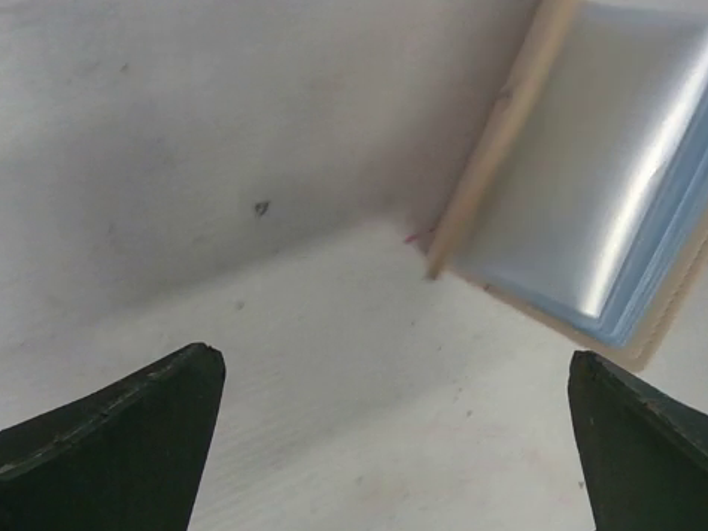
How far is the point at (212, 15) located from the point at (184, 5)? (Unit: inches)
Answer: 0.3 inches
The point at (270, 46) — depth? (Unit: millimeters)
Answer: 185 millimeters
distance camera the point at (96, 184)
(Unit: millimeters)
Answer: 179 millimeters
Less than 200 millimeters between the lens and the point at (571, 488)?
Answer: Nope
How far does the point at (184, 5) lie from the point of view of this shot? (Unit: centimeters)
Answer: 17.4 centimeters
